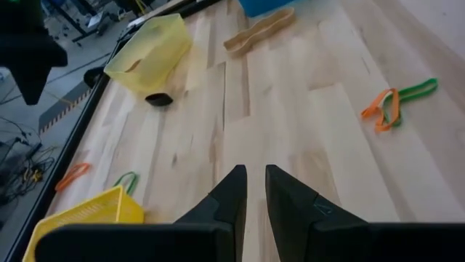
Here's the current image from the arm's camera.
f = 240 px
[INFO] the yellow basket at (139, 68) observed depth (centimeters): 47.2
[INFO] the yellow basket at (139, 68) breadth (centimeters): 19.2
